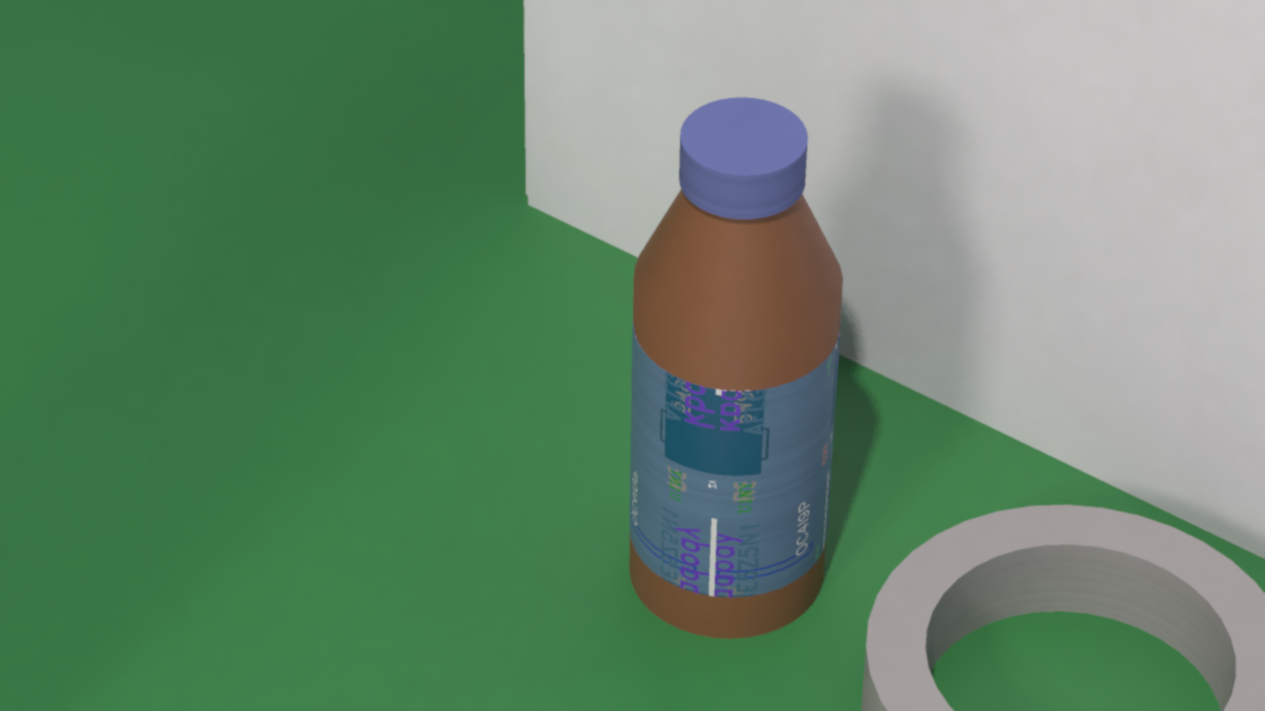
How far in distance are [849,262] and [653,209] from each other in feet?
0.220

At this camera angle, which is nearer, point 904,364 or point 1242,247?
point 1242,247

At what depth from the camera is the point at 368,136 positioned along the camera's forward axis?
107.3cm

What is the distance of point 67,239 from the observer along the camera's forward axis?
103.5cm

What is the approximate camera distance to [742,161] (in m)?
0.836

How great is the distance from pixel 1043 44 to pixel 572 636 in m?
0.191

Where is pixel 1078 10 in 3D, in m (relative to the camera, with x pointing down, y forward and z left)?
(-0.084, 0.879, -0.109)

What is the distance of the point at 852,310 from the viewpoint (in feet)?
3.242

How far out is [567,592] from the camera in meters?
0.930

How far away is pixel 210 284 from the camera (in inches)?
40.18

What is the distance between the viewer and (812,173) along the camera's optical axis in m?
0.968

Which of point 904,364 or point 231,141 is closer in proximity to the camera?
point 904,364

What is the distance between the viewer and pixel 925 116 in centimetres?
93.0

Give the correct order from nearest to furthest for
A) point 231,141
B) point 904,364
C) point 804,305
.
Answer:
point 804,305 < point 904,364 < point 231,141

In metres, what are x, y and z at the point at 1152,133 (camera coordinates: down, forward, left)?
(-0.055, 0.886, -0.128)

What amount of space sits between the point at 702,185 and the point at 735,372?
49mm

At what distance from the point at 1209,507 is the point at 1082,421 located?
0.133ft

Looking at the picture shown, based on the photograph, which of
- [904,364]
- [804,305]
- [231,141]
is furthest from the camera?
[231,141]

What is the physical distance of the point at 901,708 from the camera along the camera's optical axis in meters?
0.867

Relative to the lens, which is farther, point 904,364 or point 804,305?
point 904,364

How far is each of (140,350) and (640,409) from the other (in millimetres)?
180

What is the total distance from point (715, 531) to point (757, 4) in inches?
5.77

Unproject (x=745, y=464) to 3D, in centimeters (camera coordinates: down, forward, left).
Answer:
(2.7, 87.8, -2.8)
